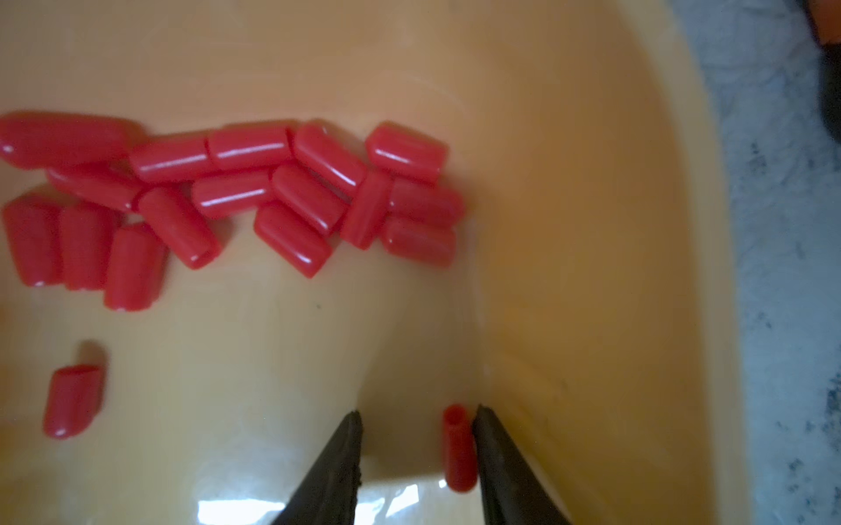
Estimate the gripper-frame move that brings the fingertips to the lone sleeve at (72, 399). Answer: Left by 9.6 centimeters, up by 2.0 centimeters and back by 0.6 centimeters
